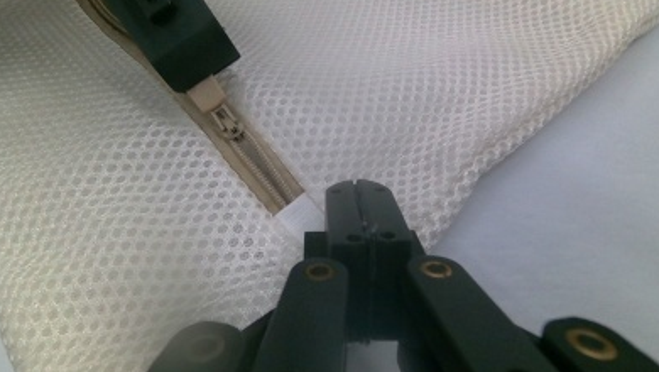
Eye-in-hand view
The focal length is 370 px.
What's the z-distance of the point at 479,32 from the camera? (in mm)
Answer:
159mm
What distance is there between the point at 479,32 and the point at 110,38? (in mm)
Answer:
146mm
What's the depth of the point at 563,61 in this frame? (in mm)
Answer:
139mm
